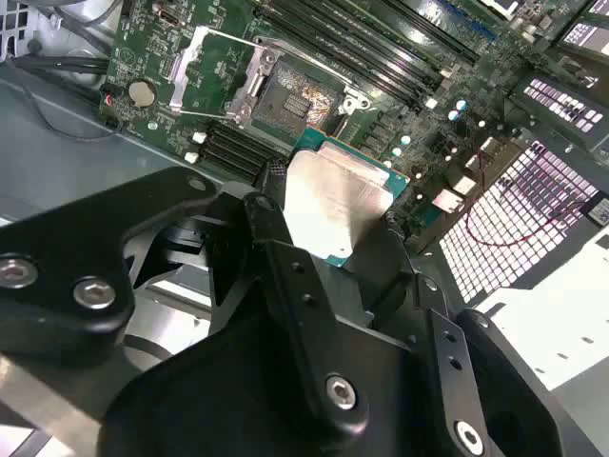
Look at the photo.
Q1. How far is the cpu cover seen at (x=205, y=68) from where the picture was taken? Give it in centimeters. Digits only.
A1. 29.0

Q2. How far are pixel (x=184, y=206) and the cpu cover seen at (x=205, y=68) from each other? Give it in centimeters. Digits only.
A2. 23.4

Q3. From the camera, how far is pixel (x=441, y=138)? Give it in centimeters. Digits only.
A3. 31.6

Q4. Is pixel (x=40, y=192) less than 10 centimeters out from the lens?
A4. no

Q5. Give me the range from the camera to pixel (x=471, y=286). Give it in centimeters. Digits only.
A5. 27.8

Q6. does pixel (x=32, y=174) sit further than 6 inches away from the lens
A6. yes

